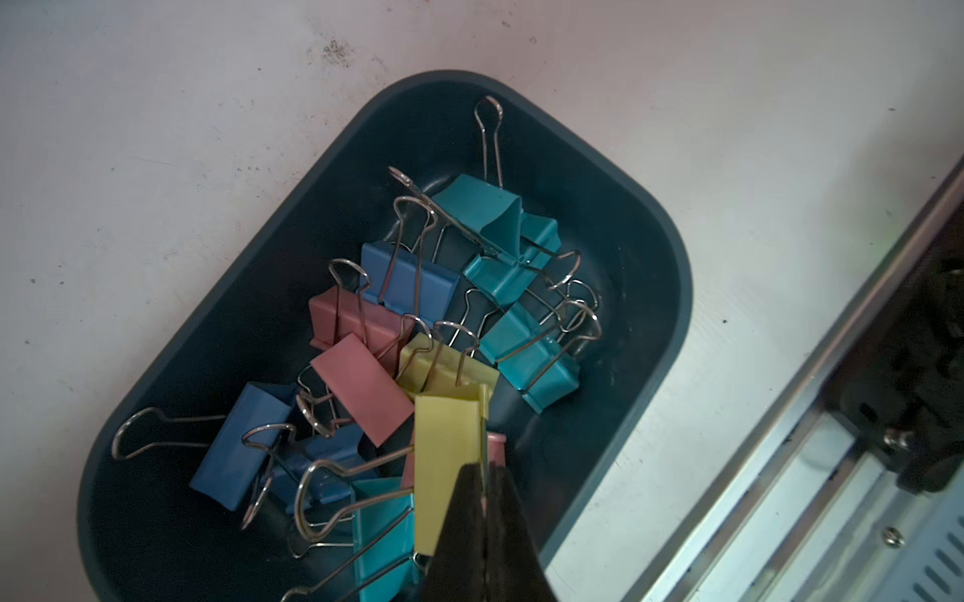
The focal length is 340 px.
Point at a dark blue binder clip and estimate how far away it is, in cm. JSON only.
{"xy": [416, 285], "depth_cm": 18.1}
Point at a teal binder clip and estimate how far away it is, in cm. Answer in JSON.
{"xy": [530, 358], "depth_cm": 17.9}
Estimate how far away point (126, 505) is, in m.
0.141
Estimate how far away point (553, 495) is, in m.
0.138
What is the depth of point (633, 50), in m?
0.219
